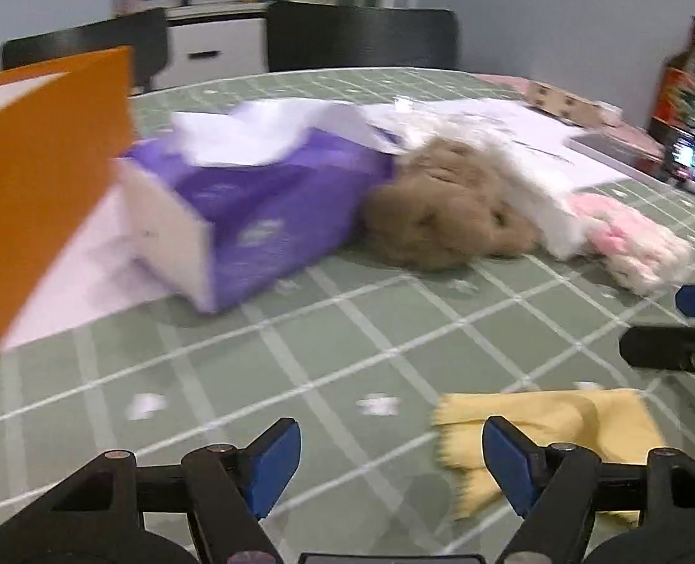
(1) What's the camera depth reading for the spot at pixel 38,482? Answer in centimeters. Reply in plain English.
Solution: 15.4 centimetres.
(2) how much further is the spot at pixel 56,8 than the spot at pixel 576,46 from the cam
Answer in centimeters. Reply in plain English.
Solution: Looks like 51.0 centimetres.
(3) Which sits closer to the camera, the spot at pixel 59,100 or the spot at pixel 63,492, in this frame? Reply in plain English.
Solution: It's the spot at pixel 63,492.
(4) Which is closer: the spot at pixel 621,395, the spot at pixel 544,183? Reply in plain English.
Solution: The spot at pixel 621,395 sits closer.
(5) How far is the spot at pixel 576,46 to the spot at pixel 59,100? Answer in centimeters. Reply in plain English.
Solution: About 95.7 centimetres.
